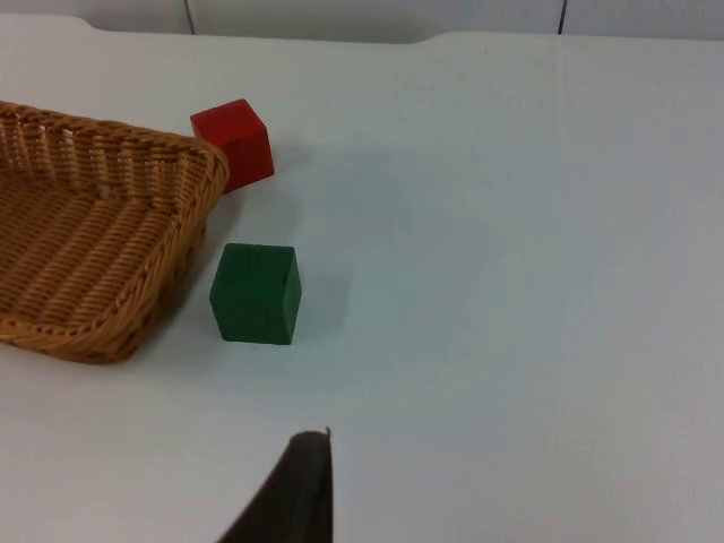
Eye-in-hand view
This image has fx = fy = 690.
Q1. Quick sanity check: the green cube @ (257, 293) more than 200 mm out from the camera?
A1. yes

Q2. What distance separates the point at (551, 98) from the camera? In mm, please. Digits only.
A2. 644

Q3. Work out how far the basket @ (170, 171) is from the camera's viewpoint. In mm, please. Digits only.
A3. 532

